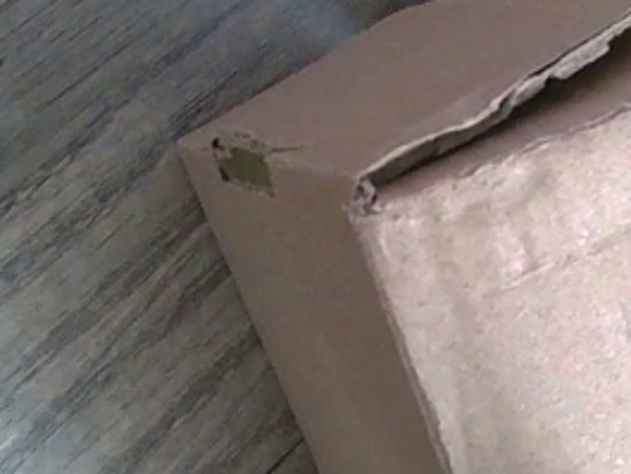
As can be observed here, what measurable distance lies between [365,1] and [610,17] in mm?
102

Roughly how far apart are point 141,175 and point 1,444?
0.165ft

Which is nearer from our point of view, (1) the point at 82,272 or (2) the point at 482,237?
(2) the point at 482,237

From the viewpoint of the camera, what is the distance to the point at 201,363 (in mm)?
174

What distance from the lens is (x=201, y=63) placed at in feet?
0.573

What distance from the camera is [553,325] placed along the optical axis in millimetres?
93

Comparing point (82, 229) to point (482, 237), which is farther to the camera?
point (82, 229)

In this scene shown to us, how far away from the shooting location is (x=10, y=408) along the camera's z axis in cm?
15.6

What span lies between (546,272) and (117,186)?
9.4 centimetres

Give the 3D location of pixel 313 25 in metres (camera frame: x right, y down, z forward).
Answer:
(0.000, -0.041, 0.188)

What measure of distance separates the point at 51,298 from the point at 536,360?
9.3 cm

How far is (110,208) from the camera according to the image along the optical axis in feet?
0.543

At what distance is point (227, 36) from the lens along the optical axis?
17.8 centimetres

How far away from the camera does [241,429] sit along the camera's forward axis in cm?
17.8

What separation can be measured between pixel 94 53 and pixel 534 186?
0.098 metres

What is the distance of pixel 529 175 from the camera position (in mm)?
90

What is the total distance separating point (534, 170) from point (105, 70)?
96mm

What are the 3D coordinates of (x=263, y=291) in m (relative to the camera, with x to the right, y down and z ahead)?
(-0.008, 0.009, 0.154)

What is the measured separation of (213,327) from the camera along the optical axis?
0.175 metres

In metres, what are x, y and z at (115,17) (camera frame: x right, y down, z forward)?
(-0.033, -0.037, 0.166)
